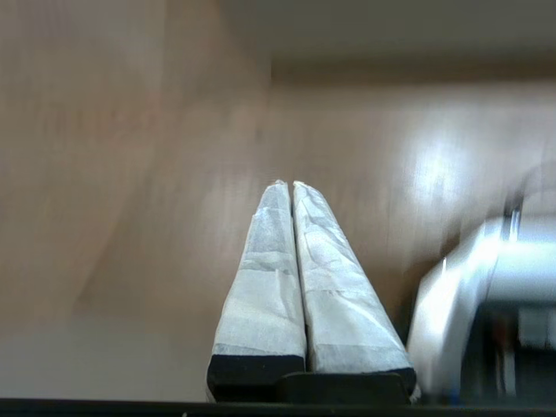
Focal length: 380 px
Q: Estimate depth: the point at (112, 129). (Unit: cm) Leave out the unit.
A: 102.9
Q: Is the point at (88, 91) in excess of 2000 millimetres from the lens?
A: No.
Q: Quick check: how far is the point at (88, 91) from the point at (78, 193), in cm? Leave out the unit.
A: 29.5
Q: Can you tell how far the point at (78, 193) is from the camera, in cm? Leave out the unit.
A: 103.2
